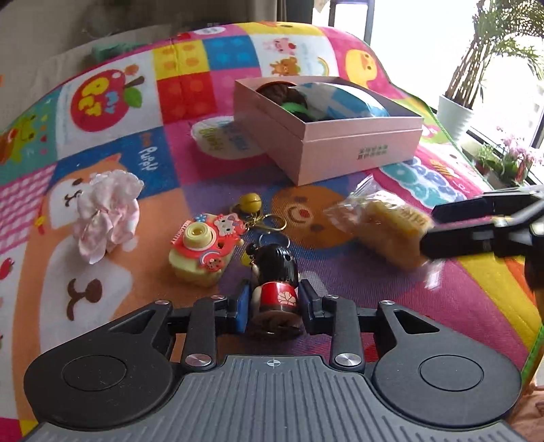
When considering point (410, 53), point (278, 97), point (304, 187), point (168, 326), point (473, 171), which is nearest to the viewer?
point (168, 326)

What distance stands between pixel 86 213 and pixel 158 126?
0.26 metres

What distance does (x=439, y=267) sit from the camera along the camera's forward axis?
0.19 m

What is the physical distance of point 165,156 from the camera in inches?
11.63

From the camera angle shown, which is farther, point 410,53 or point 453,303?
point 410,53

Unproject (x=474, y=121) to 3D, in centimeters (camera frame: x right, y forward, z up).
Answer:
(162.0, 142.5, 82.9)

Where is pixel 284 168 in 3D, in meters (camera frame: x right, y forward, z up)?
(0.012, 0.268, 0.060)

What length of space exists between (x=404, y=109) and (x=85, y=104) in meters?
0.51

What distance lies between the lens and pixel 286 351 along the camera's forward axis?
13.6 centimetres

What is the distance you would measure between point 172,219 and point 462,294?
26.3 cm

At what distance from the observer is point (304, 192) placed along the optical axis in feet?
0.82

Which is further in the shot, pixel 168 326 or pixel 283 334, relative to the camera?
pixel 283 334

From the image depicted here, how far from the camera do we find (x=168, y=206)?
228 millimetres

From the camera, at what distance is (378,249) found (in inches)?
7.30

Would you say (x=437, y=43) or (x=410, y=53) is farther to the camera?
(x=410, y=53)

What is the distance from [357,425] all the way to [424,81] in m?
2.64

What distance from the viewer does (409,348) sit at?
61 mm

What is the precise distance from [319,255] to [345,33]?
64.7 cm

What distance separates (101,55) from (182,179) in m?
0.87

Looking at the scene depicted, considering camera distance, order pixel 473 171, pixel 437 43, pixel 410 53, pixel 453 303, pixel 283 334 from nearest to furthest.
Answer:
pixel 283 334, pixel 453 303, pixel 473 171, pixel 437 43, pixel 410 53

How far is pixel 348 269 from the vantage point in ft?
0.61

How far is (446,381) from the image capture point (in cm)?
4.5

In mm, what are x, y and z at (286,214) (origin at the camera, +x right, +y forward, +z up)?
(12, 225, 9)
